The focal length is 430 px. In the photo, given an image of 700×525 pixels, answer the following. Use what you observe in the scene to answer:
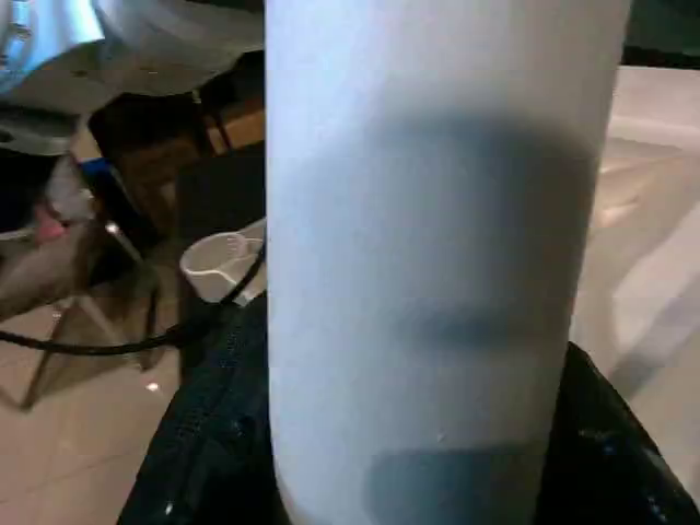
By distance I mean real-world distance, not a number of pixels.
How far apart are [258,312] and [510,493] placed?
52 millimetres

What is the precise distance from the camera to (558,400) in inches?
2.73

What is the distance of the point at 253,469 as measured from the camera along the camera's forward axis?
0.07 metres

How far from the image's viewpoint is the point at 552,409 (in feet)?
0.22

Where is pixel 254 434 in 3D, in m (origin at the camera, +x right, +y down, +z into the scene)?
(-0.015, 0.025, 0.067)

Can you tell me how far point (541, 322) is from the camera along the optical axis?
59 millimetres

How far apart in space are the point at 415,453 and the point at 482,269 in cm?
2.6

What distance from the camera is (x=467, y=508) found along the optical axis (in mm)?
62

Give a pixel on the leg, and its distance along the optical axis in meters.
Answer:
[436,273], 0.053 meters

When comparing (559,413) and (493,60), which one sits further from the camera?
(559,413)

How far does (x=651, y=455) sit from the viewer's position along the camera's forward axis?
0.06 m

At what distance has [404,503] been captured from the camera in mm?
61

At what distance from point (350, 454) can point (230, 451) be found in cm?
1.8

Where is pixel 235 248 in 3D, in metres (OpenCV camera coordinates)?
(-0.104, -0.020, 0.398)

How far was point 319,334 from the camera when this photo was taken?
0.192 ft
